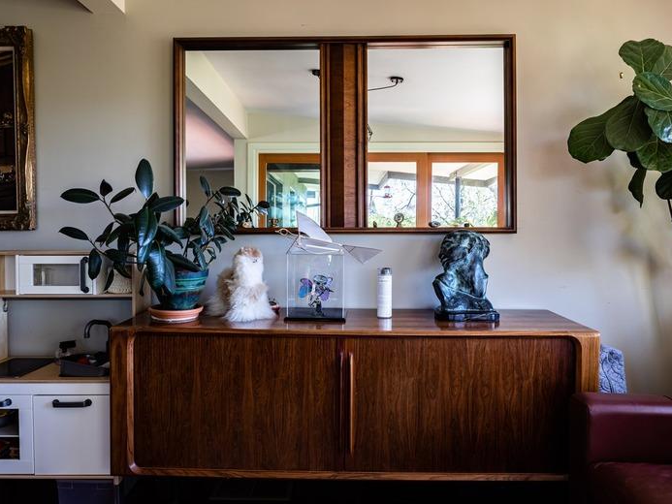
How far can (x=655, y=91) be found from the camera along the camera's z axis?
1.54 meters

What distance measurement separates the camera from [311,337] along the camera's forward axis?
64.1 inches

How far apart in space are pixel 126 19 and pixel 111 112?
0.50 metres

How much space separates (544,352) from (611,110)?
1.08 m

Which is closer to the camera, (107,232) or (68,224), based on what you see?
(107,232)

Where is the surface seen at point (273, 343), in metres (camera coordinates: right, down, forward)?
(-0.26, 0.38, 1.64)

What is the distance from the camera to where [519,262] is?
2038 mm

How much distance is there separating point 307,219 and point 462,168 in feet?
2.84

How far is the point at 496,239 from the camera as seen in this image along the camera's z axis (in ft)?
6.70

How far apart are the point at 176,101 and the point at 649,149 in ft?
7.17

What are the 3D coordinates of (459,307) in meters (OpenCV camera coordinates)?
(0.57, 0.26, 1.80)

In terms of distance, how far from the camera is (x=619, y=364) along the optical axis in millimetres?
1815

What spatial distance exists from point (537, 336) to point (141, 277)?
1844 mm

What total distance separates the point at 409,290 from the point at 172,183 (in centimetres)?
137

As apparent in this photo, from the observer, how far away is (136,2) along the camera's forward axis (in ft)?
6.88

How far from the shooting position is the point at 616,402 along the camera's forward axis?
1.40 m

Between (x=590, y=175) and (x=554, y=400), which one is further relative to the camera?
(x=590, y=175)

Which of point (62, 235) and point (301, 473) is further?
point (62, 235)

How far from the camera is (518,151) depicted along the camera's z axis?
203 centimetres

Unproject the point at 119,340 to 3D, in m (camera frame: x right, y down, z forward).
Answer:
(-0.90, 0.37, 1.66)

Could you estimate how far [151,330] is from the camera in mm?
1642
